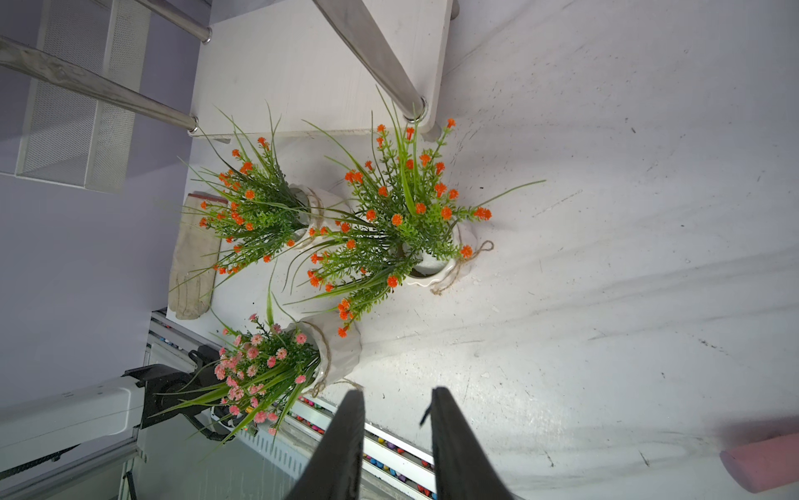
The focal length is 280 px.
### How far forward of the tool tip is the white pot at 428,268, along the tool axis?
roughly 8.0 in

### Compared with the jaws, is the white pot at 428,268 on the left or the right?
right

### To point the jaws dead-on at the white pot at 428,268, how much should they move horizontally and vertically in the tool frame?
right: 1.4 in and down: 2.8 in

